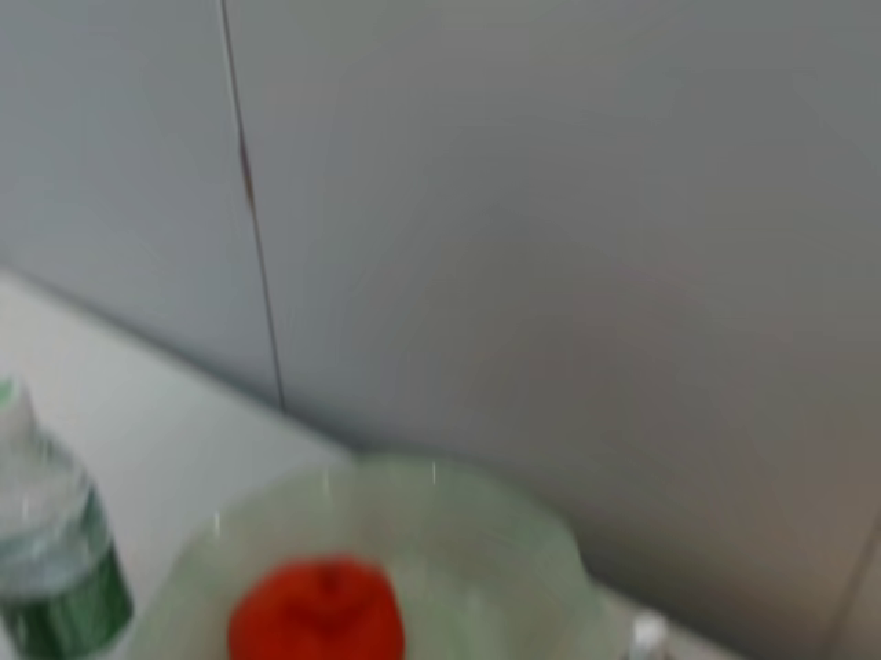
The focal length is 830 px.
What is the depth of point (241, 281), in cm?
57.6
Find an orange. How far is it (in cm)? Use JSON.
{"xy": [318, 611], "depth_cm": 39.1}
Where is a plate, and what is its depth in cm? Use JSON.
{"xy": [537, 552], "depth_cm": 44.4}
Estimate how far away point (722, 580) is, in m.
0.44
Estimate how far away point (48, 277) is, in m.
0.76
